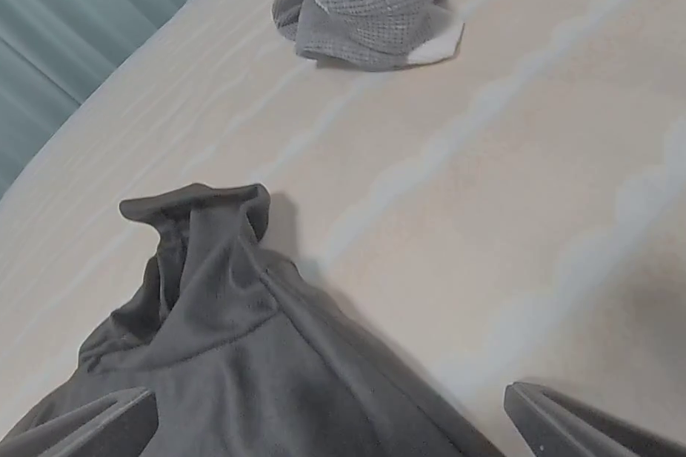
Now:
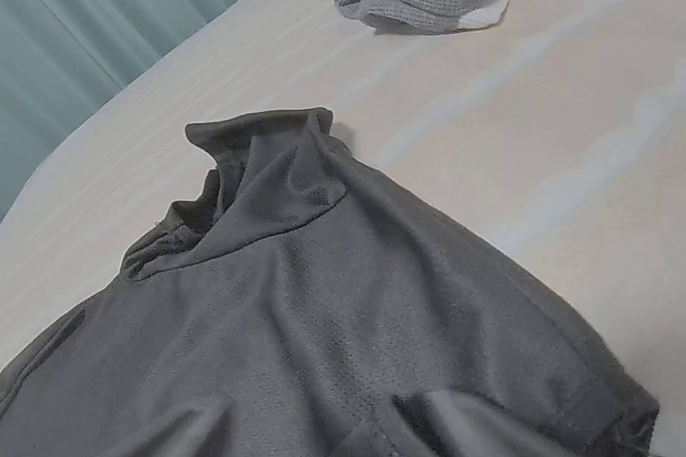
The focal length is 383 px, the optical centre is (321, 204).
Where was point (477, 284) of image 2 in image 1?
[422, 451]
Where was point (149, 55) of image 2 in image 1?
[103, 66]
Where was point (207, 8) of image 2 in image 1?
[157, 14]
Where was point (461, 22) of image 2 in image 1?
[409, 58]
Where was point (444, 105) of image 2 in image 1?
[392, 179]
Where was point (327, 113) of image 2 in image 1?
[263, 196]
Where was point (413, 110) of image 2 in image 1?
[359, 183]
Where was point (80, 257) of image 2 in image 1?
[45, 329]
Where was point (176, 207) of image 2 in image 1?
[116, 315]
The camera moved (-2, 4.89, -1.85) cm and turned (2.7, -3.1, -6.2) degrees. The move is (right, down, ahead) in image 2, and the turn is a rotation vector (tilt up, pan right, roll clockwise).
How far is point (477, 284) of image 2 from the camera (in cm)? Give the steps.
Same point in image 1: (422, 451)
Lens distortion: too large to triangulate
Depth ≈ 10.2 cm
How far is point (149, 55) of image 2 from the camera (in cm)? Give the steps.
Same point in image 1: (103, 66)
Lens distortion: too large to triangulate
Depth ≈ 132.9 cm
